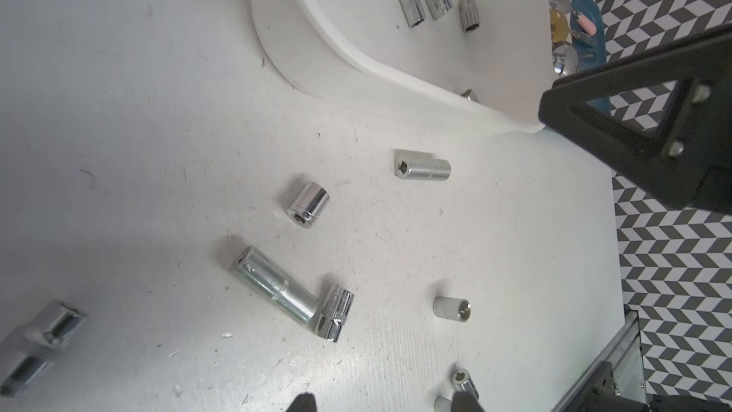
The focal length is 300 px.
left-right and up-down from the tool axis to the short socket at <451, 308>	Right by 7.1 centimetres, then down by 8.0 centimetres
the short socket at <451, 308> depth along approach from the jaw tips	12.5 centimetres
